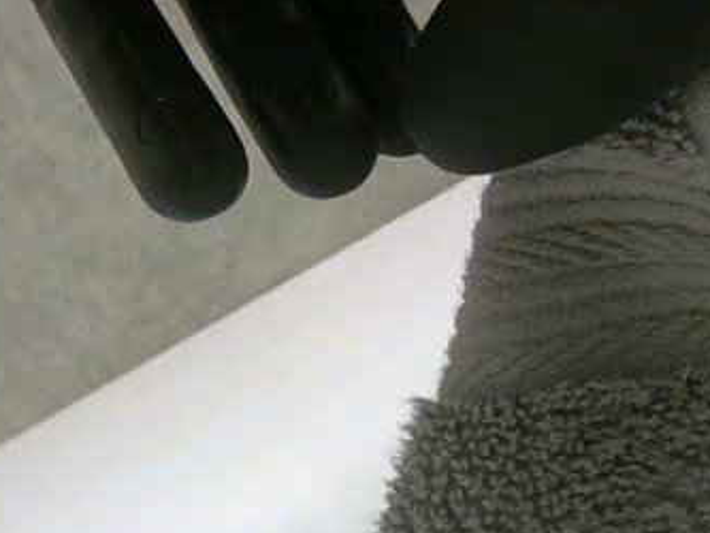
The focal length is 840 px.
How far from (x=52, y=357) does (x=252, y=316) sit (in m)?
0.153

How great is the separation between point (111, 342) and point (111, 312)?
24mm

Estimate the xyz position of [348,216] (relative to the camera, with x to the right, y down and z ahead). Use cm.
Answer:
(-0.4, -4.2, 69.4)

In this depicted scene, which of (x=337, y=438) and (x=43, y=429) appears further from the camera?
(x=43, y=429)

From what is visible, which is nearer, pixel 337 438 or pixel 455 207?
pixel 337 438

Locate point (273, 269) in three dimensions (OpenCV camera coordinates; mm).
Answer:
(-64, 2, 686)

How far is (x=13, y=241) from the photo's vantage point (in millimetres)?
629

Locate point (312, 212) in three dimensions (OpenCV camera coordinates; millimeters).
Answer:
(-34, -45, 685)

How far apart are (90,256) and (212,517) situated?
0.251 meters

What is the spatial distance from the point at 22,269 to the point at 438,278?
306 millimetres

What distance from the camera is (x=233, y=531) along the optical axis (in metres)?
0.463

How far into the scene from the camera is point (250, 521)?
466mm

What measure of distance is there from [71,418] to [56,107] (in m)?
0.229

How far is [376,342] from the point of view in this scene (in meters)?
0.566

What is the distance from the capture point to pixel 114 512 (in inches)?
20.41

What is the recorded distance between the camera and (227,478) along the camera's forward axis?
507 millimetres

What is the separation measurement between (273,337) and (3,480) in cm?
20.7

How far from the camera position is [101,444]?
0.592 metres

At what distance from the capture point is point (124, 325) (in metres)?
0.665

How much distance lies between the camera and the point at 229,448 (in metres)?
0.531
